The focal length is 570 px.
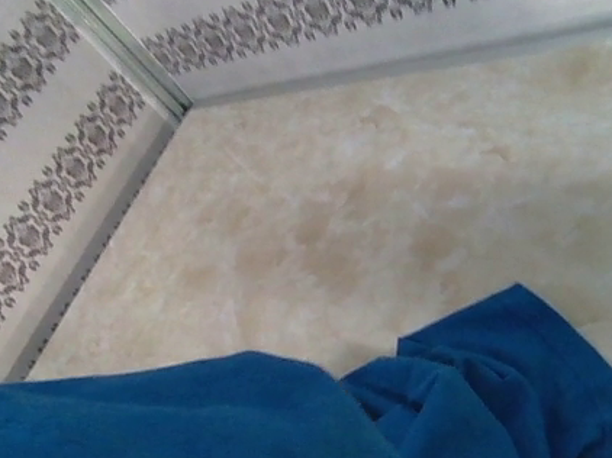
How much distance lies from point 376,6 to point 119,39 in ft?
1.338

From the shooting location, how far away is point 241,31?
73.9cm

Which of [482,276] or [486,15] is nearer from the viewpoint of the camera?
[482,276]

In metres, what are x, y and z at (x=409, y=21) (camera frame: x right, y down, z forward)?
(0.107, -0.215, 0.619)

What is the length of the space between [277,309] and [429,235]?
0.494ft

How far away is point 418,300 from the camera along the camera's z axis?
17.36 inches

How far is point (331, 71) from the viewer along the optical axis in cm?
72.5

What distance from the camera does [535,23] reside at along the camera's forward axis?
559 millimetres

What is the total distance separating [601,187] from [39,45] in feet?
2.310

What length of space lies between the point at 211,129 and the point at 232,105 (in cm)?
4.6

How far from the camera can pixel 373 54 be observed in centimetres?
67.7

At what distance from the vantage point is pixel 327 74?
72.7 cm

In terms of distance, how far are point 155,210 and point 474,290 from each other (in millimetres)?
466

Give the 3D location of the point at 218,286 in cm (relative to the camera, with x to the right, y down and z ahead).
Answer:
(-9.1, 6.0, 58.5)

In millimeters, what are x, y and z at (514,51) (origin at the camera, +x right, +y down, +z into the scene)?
(193, -164, 558)

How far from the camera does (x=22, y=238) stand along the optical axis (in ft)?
2.489

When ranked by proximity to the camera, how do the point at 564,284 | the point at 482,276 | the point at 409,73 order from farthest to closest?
the point at 409,73 → the point at 482,276 → the point at 564,284

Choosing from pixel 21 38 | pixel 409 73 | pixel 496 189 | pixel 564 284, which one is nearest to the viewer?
pixel 564 284

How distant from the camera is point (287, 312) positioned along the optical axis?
1.670 ft

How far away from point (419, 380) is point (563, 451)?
87mm

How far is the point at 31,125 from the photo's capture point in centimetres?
76.5

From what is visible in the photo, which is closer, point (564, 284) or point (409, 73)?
point (564, 284)
